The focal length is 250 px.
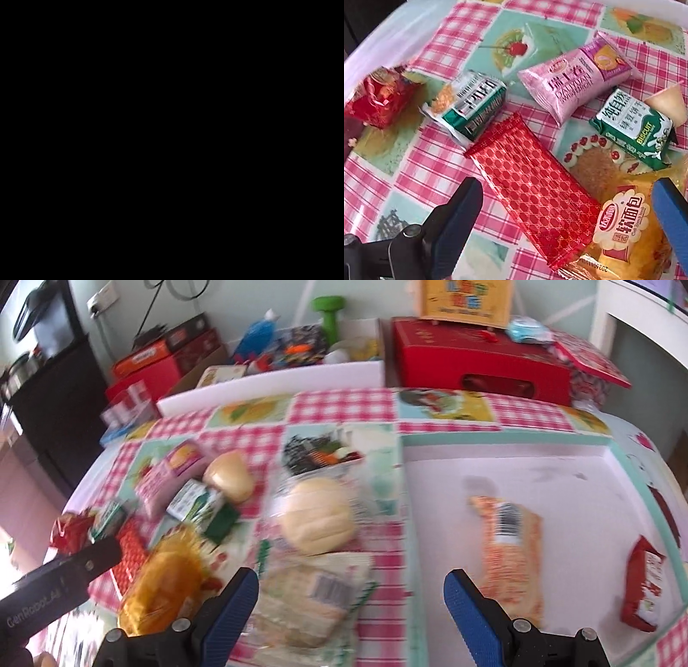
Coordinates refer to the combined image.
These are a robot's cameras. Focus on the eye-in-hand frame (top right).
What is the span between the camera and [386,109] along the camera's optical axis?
0.199m

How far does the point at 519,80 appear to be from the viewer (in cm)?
24.9

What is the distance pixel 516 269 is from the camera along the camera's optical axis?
16.7 centimetres

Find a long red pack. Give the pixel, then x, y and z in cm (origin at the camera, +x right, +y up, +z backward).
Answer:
(534,184), at (1.4, -3.4, -18.5)

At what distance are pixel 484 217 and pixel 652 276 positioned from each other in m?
0.128

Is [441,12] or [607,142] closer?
[607,142]

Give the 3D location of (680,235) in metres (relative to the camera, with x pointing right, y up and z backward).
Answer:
(0.058, -0.038, -0.072)

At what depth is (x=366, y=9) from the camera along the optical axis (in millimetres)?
452

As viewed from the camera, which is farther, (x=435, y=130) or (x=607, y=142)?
(x=435, y=130)

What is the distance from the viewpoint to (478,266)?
0.170 m

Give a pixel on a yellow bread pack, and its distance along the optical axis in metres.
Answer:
[627,236], 0.123 metres

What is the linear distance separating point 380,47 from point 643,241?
0.379m

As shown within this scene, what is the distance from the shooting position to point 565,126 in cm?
22.0

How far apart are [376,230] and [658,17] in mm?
439

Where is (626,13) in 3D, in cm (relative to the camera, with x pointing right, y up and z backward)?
(14.6, 17.3, -27.9)

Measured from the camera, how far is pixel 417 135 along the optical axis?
233mm

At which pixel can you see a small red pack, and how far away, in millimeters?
[378, 95], 199 millimeters

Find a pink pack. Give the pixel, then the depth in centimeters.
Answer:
(575, 79), 20.5 centimeters

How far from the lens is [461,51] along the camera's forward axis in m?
0.271

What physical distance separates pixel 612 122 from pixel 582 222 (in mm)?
84

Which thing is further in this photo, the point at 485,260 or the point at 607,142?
the point at 607,142
